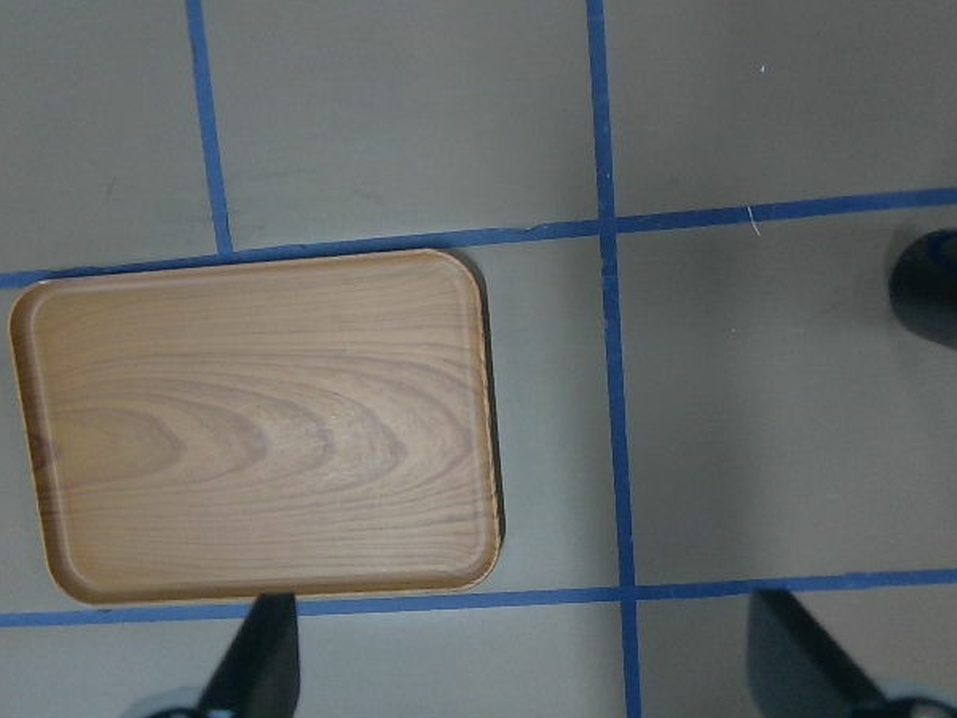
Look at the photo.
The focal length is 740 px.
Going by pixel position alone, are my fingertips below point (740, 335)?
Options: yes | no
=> yes
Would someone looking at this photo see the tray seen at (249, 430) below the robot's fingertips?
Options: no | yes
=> no
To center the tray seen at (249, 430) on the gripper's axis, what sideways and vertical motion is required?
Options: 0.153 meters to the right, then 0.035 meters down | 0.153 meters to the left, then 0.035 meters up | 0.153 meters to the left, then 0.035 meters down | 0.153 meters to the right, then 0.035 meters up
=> 0.153 meters to the left, then 0.035 meters down
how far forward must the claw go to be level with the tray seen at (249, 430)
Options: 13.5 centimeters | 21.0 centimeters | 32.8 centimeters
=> 32.8 centimeters
